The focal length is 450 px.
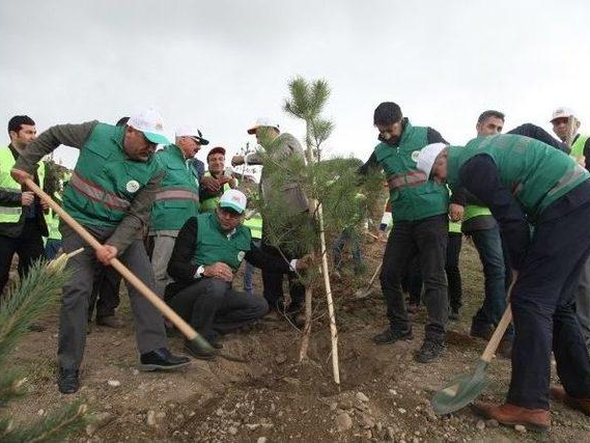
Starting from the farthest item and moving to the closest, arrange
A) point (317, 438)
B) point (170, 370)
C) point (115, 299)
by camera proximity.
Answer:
point (115, 299), point (170, 370), point (317, 438)

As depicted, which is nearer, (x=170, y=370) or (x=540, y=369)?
(x=540, y=369)

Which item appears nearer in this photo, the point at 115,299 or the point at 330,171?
the point at 330,171

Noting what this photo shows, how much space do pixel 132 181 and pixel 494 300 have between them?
2.99m

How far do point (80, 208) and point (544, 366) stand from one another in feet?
9.41

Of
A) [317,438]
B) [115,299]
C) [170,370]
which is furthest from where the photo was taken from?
[115,299]

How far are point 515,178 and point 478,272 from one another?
482 cm

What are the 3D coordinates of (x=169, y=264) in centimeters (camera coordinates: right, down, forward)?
(-100, 34, 358)

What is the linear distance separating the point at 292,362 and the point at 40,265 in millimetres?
2511

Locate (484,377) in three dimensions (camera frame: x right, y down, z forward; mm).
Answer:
(1029, 843, 2393)

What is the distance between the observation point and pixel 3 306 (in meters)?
1.06

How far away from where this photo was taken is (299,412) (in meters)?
2.45

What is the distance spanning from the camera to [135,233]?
2974 mm

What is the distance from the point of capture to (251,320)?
3763mm

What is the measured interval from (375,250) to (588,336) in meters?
5.13

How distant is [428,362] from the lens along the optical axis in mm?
3204

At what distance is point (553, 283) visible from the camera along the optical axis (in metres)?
2.30

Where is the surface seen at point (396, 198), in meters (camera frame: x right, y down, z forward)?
(0.82, -0.18, 3.59)

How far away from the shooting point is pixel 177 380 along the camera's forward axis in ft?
9.26

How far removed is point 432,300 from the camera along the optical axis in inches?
132

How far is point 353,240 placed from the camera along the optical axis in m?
3.51

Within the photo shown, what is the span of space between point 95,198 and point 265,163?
120cm

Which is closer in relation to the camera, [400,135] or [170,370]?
[170,370]
